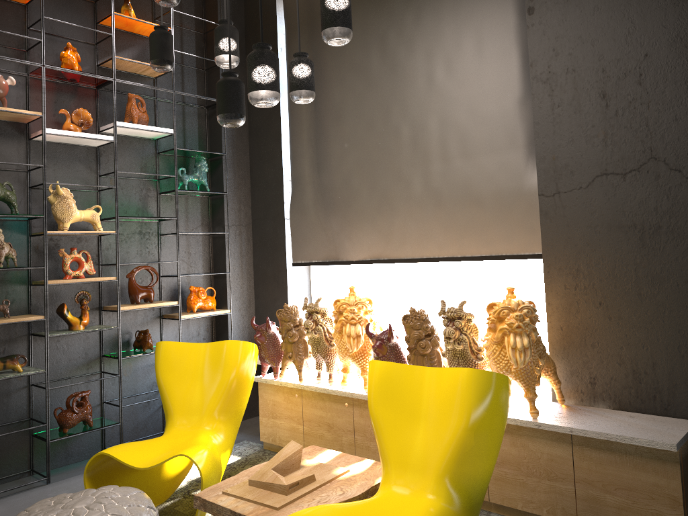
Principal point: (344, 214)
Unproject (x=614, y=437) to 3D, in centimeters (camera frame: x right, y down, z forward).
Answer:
(120, 98, 263)

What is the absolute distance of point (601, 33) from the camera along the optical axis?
3124 millimetres

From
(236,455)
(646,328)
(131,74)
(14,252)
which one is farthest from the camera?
(131,74)

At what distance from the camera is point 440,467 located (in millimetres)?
2397

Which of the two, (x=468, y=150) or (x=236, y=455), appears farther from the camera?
(x=236, y=455)

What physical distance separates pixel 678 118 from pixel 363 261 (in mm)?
2306

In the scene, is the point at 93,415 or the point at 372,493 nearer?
the point at 372,493

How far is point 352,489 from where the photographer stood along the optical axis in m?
2.72

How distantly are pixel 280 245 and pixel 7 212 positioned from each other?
205 cm

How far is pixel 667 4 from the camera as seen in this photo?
292 centimetres

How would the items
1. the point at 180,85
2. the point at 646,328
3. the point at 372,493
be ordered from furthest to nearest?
the point at 180,85 > the point at 646,328 > the point at 372,493

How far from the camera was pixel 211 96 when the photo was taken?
528 centimetres

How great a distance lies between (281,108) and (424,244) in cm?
187

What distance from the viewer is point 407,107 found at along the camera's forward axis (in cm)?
422

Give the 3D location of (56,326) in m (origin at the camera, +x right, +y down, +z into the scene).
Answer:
(-2.03, 0.78, 4.18)

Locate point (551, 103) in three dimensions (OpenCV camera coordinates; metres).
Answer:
(1.15, -0.62, 3.30)

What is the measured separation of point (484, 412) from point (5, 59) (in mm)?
3567

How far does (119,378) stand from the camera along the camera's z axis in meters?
4.21

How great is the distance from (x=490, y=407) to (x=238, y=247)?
10.6 feet

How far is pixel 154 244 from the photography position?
4.80 metres

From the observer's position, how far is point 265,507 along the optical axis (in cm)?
256

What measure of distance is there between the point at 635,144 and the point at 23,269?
3675 millimetres

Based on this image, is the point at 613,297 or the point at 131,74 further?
the point at 131,74
